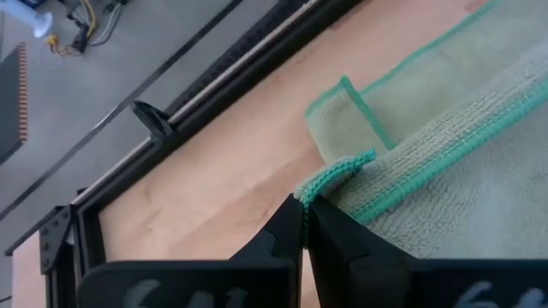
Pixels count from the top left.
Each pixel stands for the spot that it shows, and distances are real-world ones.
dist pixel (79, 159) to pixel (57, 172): 26.5 centimeters.
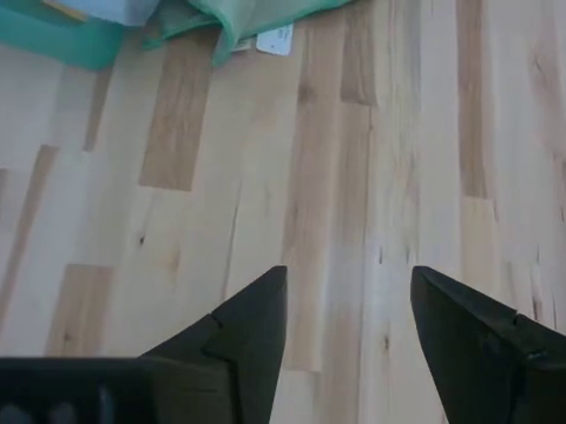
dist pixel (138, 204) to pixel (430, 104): 31.1 centimeters.
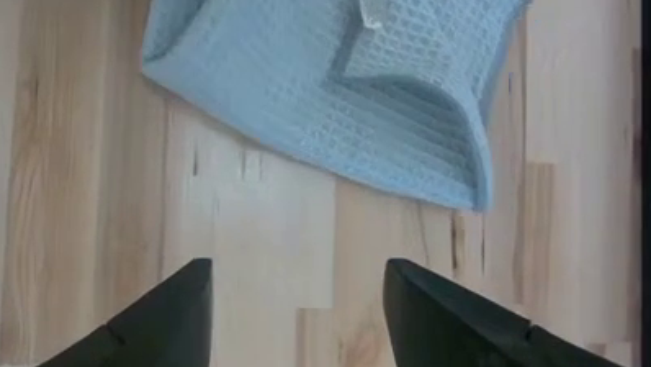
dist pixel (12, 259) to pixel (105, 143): 7.4 centimeters.
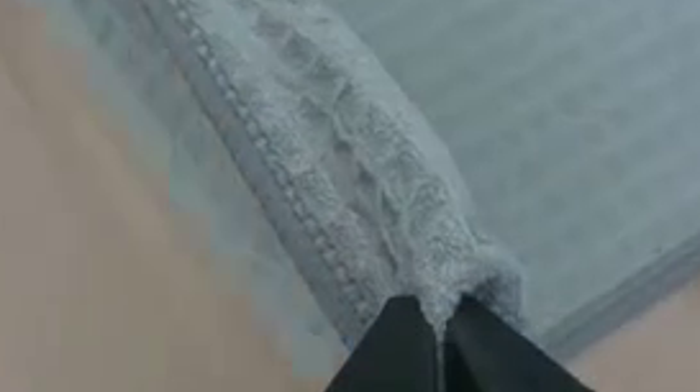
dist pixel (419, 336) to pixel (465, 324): 0.7 centimeters.
